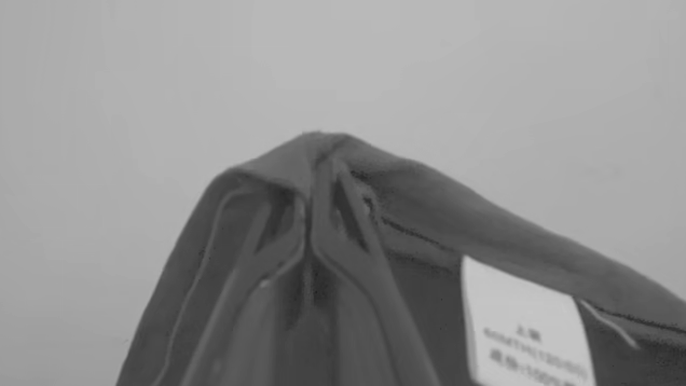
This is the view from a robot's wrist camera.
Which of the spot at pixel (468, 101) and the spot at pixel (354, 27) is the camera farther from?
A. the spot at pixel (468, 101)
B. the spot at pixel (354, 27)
A
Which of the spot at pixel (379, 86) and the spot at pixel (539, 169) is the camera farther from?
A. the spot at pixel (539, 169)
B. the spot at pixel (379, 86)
A
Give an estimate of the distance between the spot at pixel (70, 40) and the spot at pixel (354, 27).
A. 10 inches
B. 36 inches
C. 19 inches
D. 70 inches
A
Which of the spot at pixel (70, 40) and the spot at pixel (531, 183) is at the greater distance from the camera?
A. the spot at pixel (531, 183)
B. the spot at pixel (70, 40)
A
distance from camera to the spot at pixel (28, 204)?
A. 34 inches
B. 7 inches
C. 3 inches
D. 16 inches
D
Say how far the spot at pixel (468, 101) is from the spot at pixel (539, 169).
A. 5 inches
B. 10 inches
A
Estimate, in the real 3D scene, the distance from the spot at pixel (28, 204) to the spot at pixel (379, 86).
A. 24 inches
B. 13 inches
B
